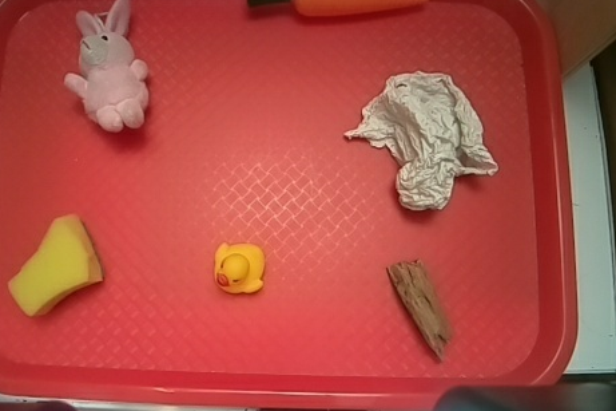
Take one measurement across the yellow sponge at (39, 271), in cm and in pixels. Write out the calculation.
Physical size ~ 5.8 cm
Endpoints: (9, 289), (91, 242)
Size in the image = sqrt((91 - 9)**2 + (289 - 242)**2) = 95 px
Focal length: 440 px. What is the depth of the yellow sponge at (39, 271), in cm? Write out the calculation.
Distance = focal length * physical size / size in the image = 440 * 5.8 / 95 = 26.9 cm
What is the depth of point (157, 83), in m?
0.307
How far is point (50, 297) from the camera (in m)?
0.267
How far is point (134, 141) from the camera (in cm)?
30.3
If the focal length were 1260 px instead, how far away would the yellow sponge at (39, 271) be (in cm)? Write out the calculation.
Distance = focal length * physical size / size in the image = 1260 * 5.8 / 95 = 76.9 cm
